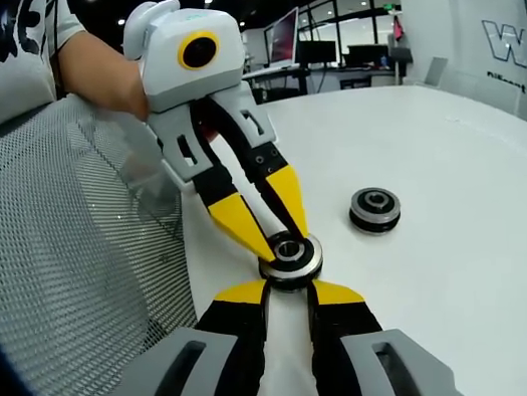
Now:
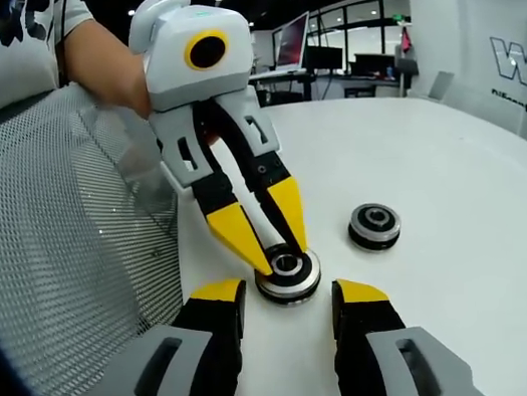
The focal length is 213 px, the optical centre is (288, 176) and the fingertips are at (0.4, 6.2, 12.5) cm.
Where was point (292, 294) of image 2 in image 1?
[295, 279]
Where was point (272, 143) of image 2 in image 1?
[268, 134]
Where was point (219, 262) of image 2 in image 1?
[224, 254]
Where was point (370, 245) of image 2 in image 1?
[372, 228]
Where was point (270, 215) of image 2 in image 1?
[271, 204]
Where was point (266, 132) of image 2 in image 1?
[262, 124]
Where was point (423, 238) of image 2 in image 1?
[422, 220]
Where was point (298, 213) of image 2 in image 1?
[298, 200]
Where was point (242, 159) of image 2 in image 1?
[240, 152]
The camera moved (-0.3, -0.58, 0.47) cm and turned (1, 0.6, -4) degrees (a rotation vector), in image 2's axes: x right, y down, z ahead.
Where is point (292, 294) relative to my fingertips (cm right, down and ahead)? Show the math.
In image 1: (295, 279)
Lens distortion: too large to triangulate
Depth by eye ~ 10.8 cm
Right of the camera ~ 0.2 cm
Down from the camera ~ 6.7 cm
Offset = (right, down, depth) - fingertips = (0.2, 6.7, 10.8) - (0.4, 6.2, 12.5) = (-0.2, 0.5, -1.7) cm
Between the fingers? yes
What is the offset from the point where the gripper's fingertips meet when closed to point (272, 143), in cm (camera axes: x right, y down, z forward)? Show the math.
In image 1: (268, 134)
Lens distortion: small
Corrected for the turn = (268, 134) rotated by (-1, -0.6, 4) degrees = (269, 136)
Parallax in y = 136 - 143 = -7 px, too small to triangulate
Depth by eye ~ 14.2 cm
Right of the camera = (x - centre x) * depth / focal length = (272 - 288) * 14.2 / 213 = -1.1 cm
Down from the camera = (y - centre y) * depth / focal length = (143 - 176) * 14.2 / 213 = -2.2 cm
Offset = (right, down, depth) - fingertips = (-1.1, -2.2, 14.2) - (0.4, 6.2, 12.5) = (-1.5, -8.4, 1.7) cm
Between the fingers? no
